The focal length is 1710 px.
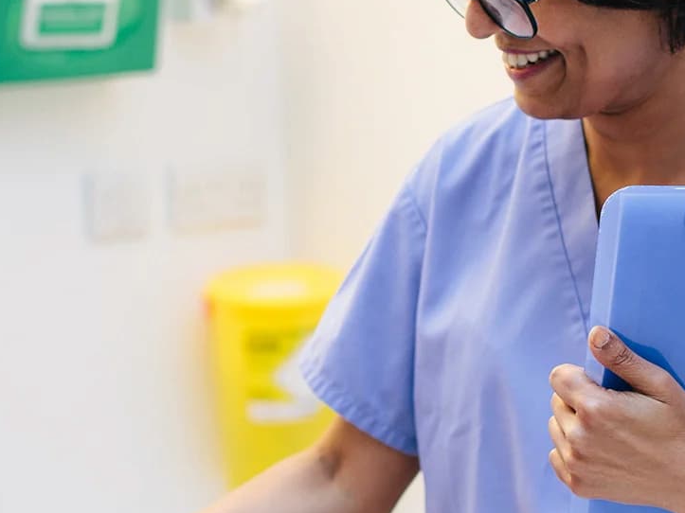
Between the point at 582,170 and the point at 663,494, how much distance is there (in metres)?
0.35

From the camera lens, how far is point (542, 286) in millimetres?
1452

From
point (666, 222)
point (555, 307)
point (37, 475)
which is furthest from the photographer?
point (37, 475)

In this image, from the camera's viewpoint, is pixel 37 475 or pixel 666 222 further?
pixel 37 475

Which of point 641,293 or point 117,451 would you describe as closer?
point 641,293

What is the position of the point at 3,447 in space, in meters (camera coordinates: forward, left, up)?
(2.39, 0.48, -0.27)

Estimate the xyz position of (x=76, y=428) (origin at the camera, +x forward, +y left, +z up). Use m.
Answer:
(2.46, 0.38, -0.25)

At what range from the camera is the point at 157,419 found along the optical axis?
253 cm

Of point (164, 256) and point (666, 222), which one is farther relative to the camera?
point (164, 256)

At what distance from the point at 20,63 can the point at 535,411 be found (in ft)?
3.48

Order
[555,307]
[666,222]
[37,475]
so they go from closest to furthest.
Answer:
1. [666,222]
2. [555,307]
3. [37,475]

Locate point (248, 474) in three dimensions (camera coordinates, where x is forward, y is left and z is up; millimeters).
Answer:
(2496, 137, -318)

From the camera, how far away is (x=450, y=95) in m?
2.25

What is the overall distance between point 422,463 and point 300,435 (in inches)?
37.8

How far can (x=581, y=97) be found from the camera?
134 cm

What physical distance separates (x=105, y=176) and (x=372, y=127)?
0.39 metres

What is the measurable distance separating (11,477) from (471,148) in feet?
3.62

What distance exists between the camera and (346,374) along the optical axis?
1.58 meters

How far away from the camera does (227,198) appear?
2561 millimetres

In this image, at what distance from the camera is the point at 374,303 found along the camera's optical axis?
158cm

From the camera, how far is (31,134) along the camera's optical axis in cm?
237

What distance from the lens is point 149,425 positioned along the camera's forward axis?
2522 millimetres

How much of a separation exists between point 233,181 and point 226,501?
100 cm
